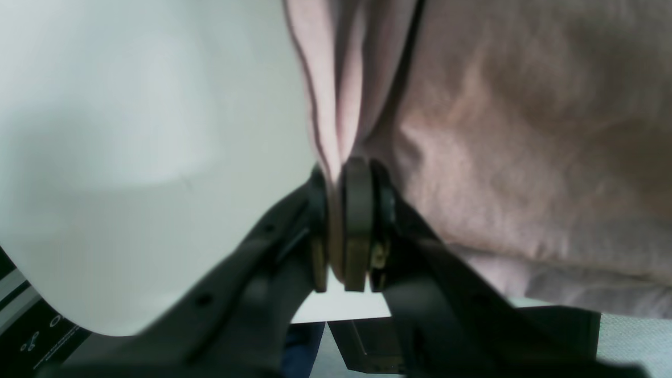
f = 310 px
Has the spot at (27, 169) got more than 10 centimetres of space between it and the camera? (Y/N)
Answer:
Y.
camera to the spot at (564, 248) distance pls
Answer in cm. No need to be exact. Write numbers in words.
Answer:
Thirteen centimetres.
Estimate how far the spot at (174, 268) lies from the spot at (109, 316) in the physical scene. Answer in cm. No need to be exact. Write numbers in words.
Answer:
Nine centimetres.
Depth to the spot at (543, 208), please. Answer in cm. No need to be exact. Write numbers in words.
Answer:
Thirteen centimetres.
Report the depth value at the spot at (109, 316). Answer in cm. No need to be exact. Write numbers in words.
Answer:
Twenty-four centimetres.
